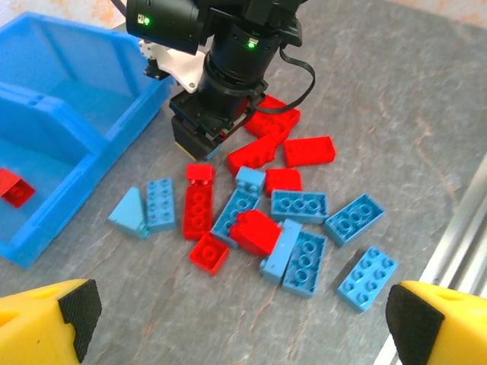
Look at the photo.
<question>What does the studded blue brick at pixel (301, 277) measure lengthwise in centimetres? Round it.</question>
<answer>Approximately 7 cm</answer>
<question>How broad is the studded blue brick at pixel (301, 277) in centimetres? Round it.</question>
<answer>Approximately 3 cm</answer>
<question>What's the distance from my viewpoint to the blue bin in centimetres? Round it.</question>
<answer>Approximately 50 cm</answer>
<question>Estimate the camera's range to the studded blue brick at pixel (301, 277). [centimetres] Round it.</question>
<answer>Approximately 31 cm</answer>
